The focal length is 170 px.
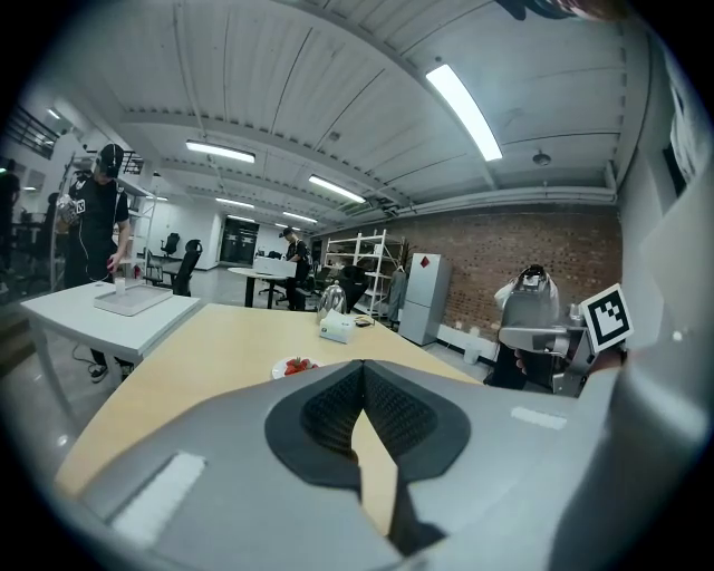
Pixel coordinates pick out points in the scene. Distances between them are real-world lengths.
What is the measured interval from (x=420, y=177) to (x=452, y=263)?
5.525 ft

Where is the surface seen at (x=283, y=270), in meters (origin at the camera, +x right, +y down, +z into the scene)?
(-1.199, -0.169, 2.530)

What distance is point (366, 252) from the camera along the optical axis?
455.0 cm

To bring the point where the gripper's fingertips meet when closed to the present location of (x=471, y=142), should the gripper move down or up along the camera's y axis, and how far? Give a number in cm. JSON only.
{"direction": "up", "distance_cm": 164.3}

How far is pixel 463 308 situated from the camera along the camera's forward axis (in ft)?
8.58

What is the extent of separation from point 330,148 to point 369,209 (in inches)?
74.47

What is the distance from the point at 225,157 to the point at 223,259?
323.7cm

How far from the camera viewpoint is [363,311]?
380.5 centimetres

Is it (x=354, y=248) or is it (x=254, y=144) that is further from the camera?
(x=354, y=248)

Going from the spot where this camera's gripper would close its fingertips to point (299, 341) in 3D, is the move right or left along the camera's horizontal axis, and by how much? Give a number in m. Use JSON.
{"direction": "left", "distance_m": 0.242}

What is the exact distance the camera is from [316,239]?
17.735ft

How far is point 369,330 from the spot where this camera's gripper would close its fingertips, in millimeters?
806

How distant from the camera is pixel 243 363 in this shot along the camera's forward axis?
0.40 meters

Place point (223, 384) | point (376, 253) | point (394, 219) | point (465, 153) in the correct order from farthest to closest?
point (394, 219)
point (376, 253)
point (465, 153)
point (223, 384)

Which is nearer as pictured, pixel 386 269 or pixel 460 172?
pixel 460 172

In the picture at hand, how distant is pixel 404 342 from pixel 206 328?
2.834 feet

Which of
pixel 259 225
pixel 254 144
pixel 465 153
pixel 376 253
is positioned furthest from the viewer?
pixel 259 225

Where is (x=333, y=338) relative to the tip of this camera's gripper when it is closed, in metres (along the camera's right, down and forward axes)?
(-0.120, 0.190, 0.575)

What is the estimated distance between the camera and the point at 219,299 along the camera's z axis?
2716 mm

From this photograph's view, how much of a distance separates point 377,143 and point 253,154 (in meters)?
1.88

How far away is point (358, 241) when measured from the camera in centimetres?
416.1

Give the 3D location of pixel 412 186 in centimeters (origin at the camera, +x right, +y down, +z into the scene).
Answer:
(105.7, -190.0, 304.5)

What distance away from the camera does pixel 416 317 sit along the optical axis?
2.66 m

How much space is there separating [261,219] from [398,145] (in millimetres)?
4598

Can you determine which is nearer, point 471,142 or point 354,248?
point 471,142

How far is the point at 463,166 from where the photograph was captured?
2046 millimetres

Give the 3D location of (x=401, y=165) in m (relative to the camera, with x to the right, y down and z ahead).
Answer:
(0.691, -1.930, 2.444)
